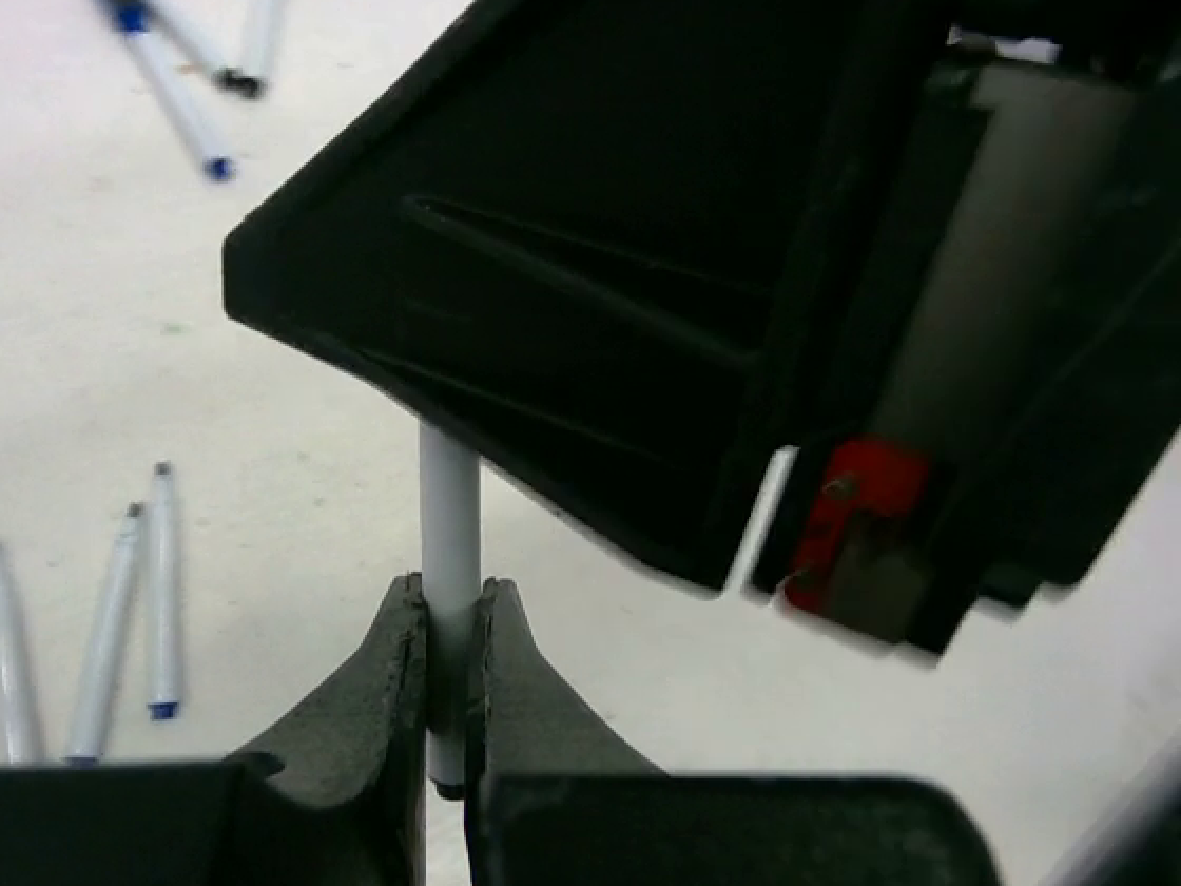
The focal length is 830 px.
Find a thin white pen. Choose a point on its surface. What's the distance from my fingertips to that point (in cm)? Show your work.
Where the fingertips would meet: at (473, 591), depth ≈ 14.8 cm
Thin white pen: at (165, 619), depth ≈ 27.6 cm
Forward = object depth − fingertip depth = 27.6 − 14.8 = 12.8 cm
Right of the fingertips ≈ -11.1 cm
Down from the fingertips ≈ 3.1 cm
Straight-line distance = √(forward² + right² + down²) = √(12.8² + (-11.1)² + 3.1²) = 17.2 cm
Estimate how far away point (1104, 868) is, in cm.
39.0
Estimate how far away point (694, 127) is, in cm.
7.0
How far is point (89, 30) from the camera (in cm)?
34.2
